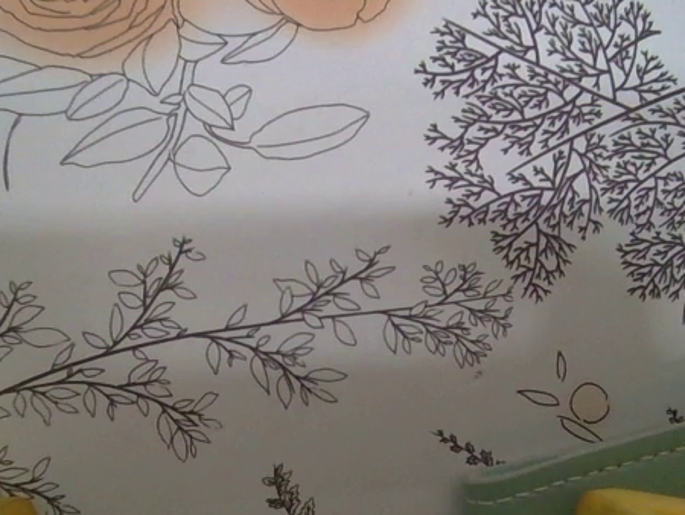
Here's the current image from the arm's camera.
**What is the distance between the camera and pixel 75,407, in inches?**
3.6 in.

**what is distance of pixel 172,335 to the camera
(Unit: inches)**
3.7 in.

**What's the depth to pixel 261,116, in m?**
0.100 m.

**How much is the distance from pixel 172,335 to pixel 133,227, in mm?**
19 mm.

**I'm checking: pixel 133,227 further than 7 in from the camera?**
No.

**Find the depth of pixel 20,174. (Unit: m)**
0.092 m.

